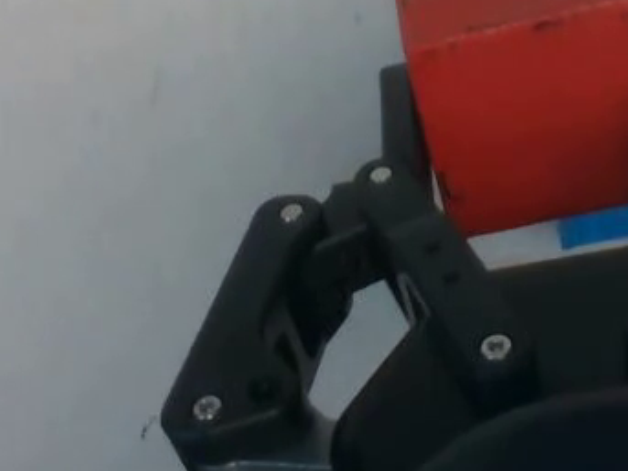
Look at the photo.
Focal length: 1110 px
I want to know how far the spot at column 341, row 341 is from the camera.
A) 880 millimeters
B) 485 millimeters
B)
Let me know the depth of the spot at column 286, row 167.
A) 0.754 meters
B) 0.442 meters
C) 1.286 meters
B)
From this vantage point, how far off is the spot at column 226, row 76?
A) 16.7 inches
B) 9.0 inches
A)
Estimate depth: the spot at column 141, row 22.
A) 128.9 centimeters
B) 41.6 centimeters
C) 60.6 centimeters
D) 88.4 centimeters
B)
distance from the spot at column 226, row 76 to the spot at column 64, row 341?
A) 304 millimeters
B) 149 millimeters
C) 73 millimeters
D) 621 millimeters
B)
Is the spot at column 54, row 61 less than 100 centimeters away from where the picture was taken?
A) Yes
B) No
A)
